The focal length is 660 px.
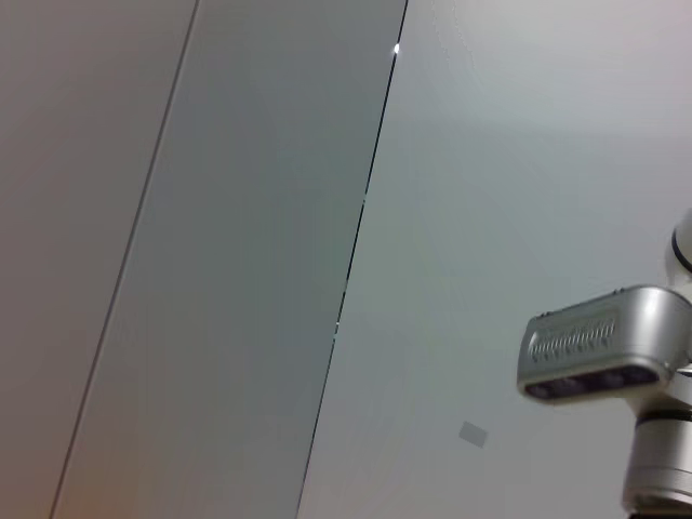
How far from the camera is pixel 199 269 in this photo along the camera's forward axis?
58.8 cm

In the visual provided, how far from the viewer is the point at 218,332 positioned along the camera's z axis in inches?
24.67

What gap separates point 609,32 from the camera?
0.828 m

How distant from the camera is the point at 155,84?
51.4cm

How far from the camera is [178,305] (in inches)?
22.43

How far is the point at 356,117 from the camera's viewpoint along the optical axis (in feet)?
2.733

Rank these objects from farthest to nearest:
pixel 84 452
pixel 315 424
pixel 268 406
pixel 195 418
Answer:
pixel 315 424 > pixel 268 406 > pixel 195 418 > pixel 84 452

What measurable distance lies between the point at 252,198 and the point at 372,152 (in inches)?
11.35

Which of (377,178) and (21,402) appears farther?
(377,178)

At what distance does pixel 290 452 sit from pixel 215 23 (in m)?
0.486

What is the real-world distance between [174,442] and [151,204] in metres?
0.215

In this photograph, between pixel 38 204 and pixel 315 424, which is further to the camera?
pixel 315 424

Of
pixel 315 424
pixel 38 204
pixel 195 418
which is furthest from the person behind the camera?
pixel 315 424

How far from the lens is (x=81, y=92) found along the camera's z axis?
45.4 cm

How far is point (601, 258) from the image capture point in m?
0.770

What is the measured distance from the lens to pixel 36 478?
458 millimetres

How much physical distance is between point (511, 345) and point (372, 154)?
0.312 meters

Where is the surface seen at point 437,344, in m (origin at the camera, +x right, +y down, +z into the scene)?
(0.122, 0.101, 0.813)

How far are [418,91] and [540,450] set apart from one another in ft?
1.588

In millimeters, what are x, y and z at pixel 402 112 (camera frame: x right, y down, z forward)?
(87, -204, 899)

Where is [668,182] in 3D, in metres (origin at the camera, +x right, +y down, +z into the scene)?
(0.380, -0.093, 0.766)

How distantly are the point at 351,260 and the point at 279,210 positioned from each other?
0.657 ft

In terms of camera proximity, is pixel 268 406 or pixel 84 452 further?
pixel 268 406
